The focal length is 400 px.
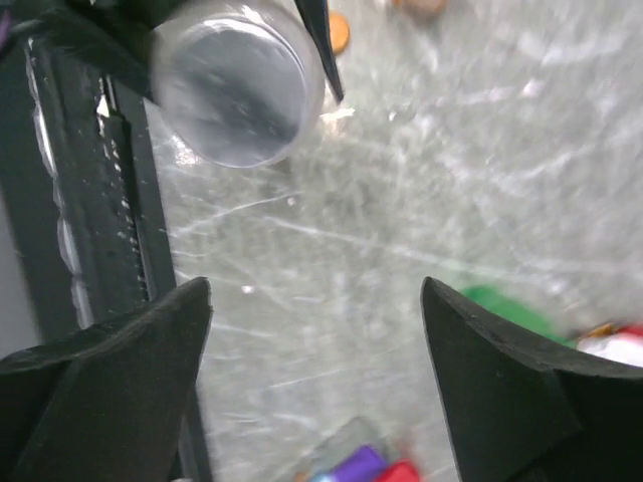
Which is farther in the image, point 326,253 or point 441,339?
point 326,253

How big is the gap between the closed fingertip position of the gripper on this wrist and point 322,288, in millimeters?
294

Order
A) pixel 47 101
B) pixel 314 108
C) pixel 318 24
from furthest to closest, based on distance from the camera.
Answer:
1. pixel 47 101
2. pixel 318 24
3. pixel 314 108

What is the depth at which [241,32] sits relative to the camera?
13.9cm

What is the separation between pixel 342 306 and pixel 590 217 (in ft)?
1.026

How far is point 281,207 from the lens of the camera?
426mm

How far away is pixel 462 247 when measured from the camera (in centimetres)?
45.2

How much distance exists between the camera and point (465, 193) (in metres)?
0.445

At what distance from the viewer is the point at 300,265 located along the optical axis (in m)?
0.435

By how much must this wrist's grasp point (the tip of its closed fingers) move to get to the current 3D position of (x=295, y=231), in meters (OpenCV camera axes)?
(-0.031, -0.026, 0.281)

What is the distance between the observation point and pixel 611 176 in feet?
1.511

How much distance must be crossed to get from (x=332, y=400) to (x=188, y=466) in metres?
0.183

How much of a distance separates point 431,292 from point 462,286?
13.46 inches

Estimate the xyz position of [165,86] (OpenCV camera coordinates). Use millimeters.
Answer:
(-60, -56, 144)

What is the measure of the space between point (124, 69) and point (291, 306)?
12.10 inches

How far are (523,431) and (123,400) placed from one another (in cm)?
8.4

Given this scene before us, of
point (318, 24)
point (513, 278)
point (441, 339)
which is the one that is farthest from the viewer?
point (513, 278)

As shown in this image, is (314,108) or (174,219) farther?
(174,219)

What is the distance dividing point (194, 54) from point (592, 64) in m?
0.479

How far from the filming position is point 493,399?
85 millimetres

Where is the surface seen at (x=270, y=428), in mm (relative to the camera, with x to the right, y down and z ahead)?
(-67, 219, 453)

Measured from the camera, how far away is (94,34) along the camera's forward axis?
0.514ft

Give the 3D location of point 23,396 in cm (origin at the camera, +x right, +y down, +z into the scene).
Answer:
(-4.7, 2.4, 6.0)

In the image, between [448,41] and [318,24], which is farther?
[448,41]

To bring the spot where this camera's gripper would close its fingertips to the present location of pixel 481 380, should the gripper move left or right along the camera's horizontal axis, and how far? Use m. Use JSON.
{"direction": "right", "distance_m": 0.041}

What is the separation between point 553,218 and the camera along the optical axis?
1.506 feet

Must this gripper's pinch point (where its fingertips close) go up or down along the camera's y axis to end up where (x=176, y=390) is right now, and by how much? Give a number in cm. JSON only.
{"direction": "down", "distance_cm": 2.7}
